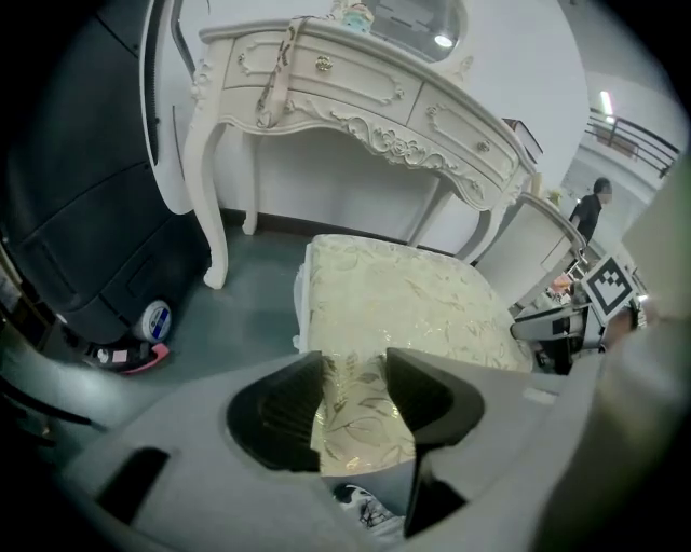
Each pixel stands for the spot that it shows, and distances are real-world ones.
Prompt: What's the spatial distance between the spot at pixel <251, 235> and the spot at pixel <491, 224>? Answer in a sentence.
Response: The estimated distance from the spot at pixel <491, 224> to the spot at pixel <251, 235> is 105.6 cm.

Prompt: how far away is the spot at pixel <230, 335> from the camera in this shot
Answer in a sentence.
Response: Measured from the camera, the spot at pixel <230, 335> is 41.2 cm away.

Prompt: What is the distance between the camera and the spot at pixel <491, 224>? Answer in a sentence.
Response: In camera coordinates, the spot at pixel <491, 224> has a depth of 47.5 cm.

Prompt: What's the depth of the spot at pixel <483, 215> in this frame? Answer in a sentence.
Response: The spot at pixel <483, 215> lies at roughly 49.3 cm from the camera.

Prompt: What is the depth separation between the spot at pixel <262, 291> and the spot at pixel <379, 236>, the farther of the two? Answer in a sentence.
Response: The depth gap between the spot at pixel <262, 291> and the farther spot at pixel <379, 236> is 41.8 cm.

